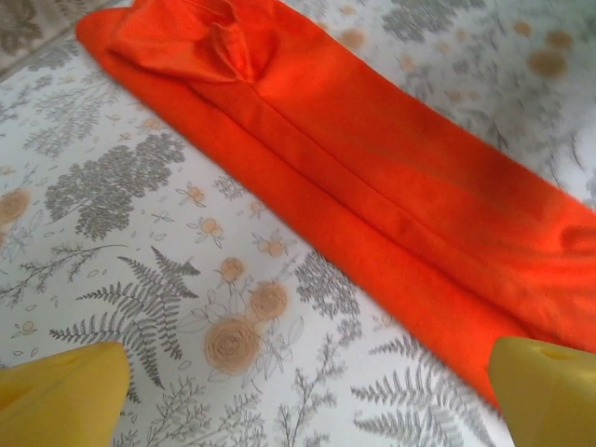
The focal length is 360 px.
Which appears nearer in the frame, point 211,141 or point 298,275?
point 298,275

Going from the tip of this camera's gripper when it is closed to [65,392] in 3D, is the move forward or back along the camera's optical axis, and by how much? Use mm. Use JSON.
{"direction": "back", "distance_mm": 22}

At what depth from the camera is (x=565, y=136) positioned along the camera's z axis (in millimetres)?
330

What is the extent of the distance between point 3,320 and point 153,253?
0.403 feet

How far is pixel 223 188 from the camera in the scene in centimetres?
32.1

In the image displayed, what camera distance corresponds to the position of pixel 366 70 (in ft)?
1.160

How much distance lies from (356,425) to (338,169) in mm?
190

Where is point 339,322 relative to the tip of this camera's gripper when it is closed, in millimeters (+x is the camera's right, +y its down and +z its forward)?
(27, 39, 176)

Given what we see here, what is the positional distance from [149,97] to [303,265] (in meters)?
0.232

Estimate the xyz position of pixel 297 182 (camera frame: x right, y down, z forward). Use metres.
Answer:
(-0.003, -0.035, 0.310)

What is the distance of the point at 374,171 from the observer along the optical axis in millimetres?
297

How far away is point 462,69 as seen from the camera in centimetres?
36.9

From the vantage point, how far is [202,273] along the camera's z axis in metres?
0.290

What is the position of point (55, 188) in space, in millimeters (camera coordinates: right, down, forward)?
(-225, -32, 329)

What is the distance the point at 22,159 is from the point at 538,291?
45.5 centimetres

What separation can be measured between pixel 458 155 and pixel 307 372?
21.5 centimetres

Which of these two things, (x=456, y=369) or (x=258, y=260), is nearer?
(x=456, y=369)

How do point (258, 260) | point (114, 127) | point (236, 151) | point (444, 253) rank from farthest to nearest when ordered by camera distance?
point (114, 127) → point (236, 151) → point (258, 260) → point (444, 253)

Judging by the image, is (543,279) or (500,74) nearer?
(543,279)

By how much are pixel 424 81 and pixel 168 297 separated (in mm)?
315

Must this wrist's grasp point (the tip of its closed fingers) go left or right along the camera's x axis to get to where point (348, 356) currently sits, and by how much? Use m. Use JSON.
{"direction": "right", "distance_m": 0.032}

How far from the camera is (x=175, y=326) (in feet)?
0.896

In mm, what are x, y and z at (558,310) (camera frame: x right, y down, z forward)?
(170, 57, 238)

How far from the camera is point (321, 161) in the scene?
1.007 ft

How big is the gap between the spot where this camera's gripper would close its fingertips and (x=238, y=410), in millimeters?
186

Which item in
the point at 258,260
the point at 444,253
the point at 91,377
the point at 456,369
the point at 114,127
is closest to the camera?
the point at 91,377

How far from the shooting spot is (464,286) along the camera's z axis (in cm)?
26.6
